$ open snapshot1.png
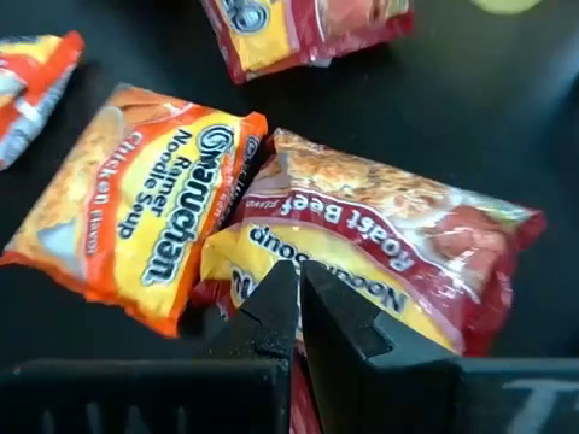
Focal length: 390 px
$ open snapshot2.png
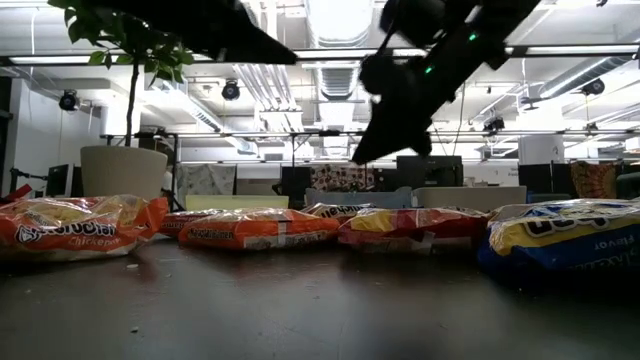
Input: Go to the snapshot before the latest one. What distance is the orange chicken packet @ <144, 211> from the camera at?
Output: Roughly 18.9 centimetres
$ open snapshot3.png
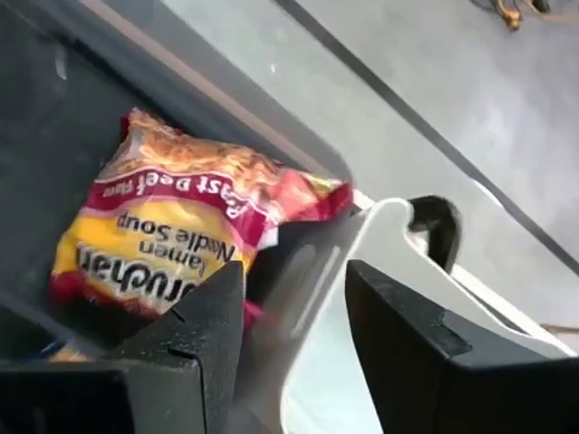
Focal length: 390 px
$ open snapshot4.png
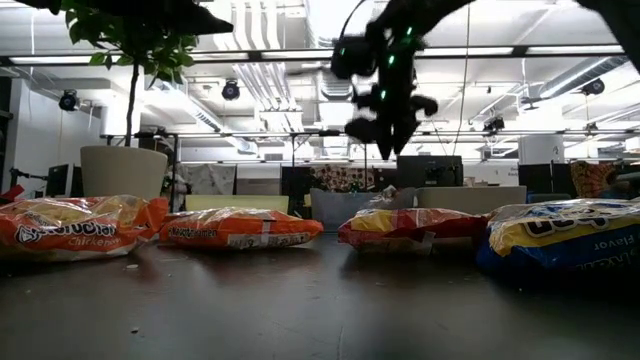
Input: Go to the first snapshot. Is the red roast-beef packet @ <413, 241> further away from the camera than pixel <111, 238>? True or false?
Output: False
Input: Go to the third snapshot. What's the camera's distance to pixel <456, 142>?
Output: Roughly 176.1 centimetres
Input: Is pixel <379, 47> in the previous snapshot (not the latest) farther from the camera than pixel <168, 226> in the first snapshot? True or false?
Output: True
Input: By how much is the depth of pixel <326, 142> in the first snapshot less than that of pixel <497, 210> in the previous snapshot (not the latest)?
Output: 158.8 centimetres
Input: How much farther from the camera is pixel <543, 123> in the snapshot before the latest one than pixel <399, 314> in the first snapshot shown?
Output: 199.8 centimetres
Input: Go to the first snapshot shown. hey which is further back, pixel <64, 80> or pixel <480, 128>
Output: Pixel <64, 80>
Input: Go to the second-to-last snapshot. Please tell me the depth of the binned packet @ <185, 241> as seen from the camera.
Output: Roughly 17.4 centimetres
